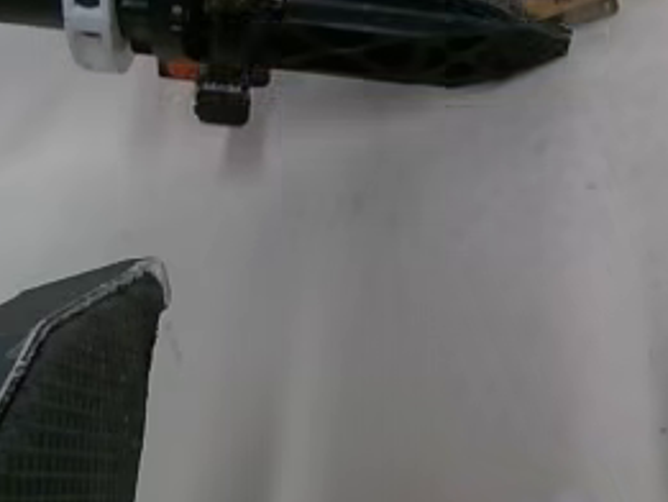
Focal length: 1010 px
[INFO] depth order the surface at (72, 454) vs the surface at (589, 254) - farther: the surface at (589, 254)
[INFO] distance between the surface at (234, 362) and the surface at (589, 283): 8cm
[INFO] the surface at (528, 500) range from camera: 17cm
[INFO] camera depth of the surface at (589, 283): 19cm
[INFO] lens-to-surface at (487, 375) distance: 19cm
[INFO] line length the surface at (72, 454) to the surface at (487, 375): 12cm
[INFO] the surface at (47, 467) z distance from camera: 7cm
